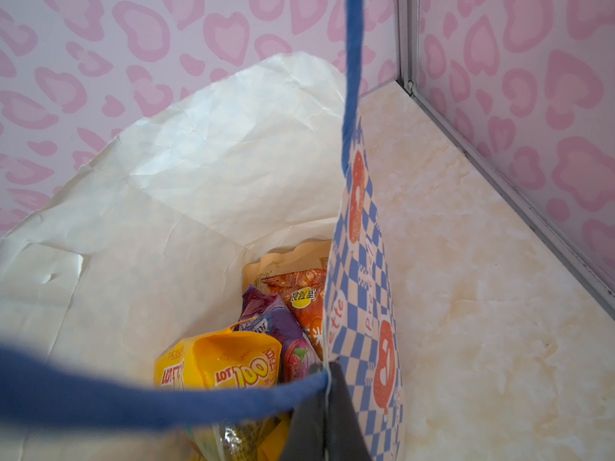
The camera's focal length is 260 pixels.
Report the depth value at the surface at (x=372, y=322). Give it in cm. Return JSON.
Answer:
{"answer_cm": 13.2}
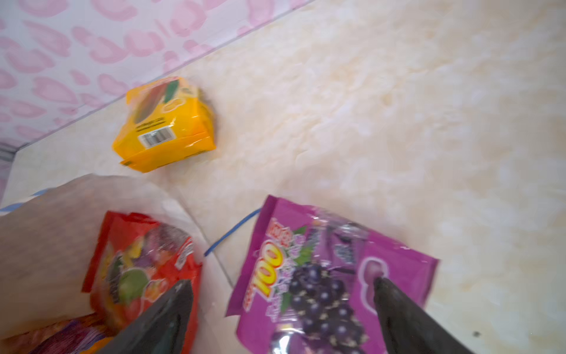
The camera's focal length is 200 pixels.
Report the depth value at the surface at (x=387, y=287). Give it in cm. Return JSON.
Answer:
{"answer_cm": 8.3}
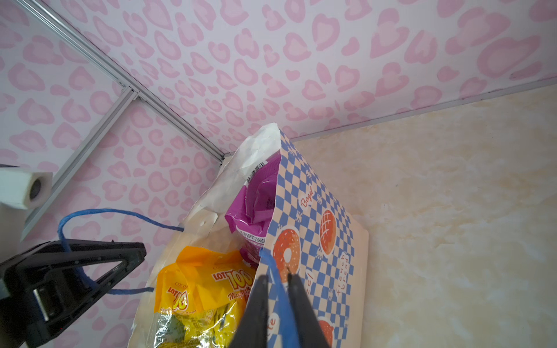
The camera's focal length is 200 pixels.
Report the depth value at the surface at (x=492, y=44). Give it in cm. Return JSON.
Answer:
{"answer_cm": 34.0}
